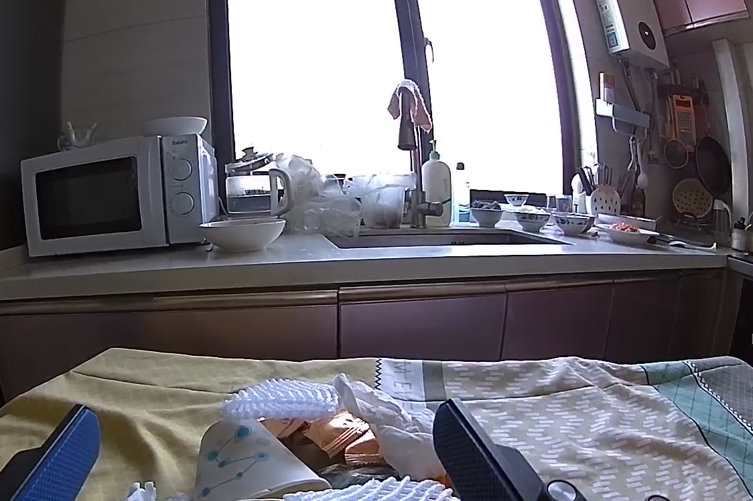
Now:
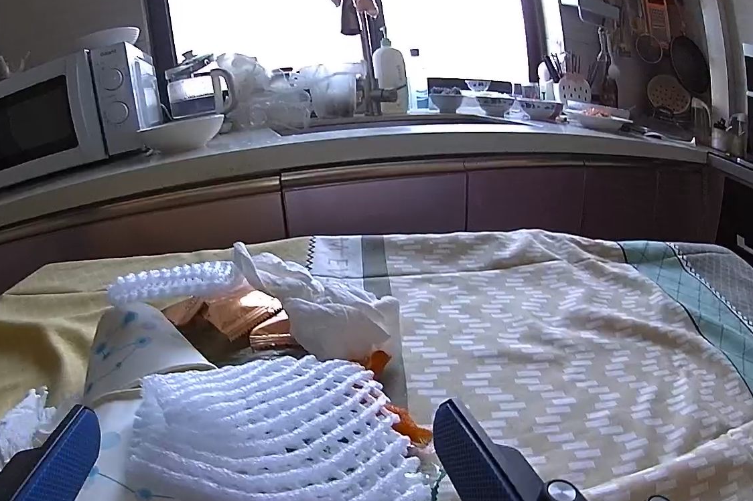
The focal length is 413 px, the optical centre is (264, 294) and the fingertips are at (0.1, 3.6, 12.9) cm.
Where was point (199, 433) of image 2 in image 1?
out of view
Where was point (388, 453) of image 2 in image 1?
out of view
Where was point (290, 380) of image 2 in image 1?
[400, 498]
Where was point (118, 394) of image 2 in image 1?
out of view
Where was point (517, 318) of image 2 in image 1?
[556, 441]
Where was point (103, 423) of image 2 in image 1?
out of view
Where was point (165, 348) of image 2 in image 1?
[281, 463]
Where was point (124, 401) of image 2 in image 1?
out of view
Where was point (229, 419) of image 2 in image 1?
out of view
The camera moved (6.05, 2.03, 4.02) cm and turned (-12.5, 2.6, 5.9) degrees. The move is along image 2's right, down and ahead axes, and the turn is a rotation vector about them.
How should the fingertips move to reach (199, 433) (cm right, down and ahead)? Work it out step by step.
Same point in image 1: out of view, so can't triangulate
Estimated depth: about 13.6 cm
Right of the camera: about -2.3 cm
Down from the camera: about 4.8 cm
Offset = (right, down, depth) - fingertips = (-2.3, 4.8, 13.6) - (0.1, 3.6, 12.9) = (-2.4, 1.2, 0.7) cm
Is that point where the fingertips would close? maybe
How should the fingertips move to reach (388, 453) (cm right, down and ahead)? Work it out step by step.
Same point in image 1: out of view, so can't triangulate
Estimated depth: about 13.6 cm
Right of the camera: about 4.5 cm
Down from the camera: about 5.7 cm
Offset = (right, down, depth) - fingertips = (4.5, 5.7, 13.6) - (0.1, 3.6, 12.9) = (4.4, 2.1, 0.7) cm
Is that point where the fingertips would close? no
